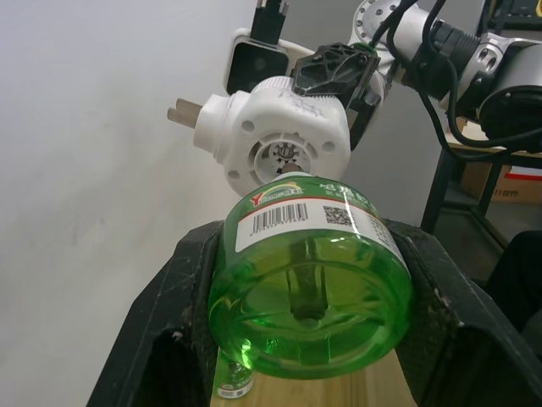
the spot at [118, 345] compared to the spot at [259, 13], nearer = the spot at [118, 345]
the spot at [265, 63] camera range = 8.5 inches
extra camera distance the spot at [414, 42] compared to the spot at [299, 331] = 7.6 inches
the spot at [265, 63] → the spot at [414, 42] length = 5.3 inches
